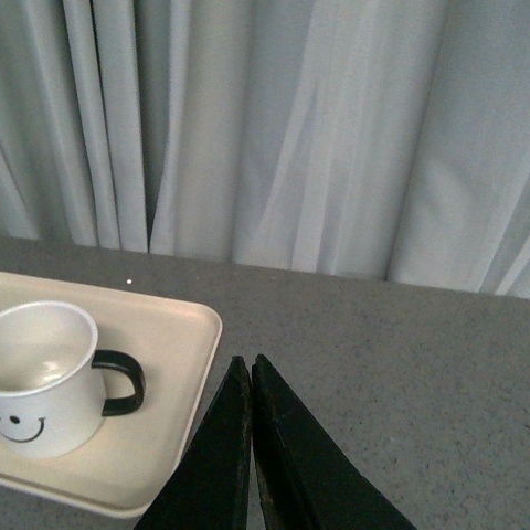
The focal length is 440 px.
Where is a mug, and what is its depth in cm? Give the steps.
Location: (31, 361)
Endpoints: (10, 308), (91, 435)
Size in pixels = √((91 − 10)² + (435 − 308)²) = 151 px
Physical size ≈ 11.9 cm
Depth = focal length × physical size ÷ size in pixels = 440 × 11.9 ÷ 151 = 34.7 cm
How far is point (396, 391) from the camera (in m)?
0.393
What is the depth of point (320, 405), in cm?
38.0
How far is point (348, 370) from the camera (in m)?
0.415
